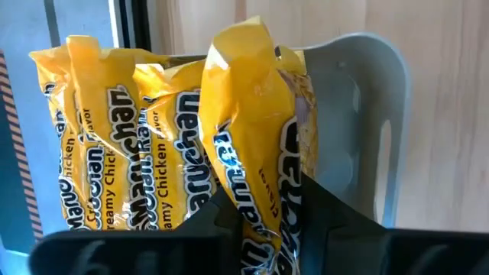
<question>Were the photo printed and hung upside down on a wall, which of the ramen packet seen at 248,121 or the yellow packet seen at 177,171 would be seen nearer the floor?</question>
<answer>the ramen packet</answer>
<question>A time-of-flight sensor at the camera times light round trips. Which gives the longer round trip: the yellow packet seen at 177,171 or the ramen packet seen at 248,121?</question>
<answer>the yellow packet</answer>
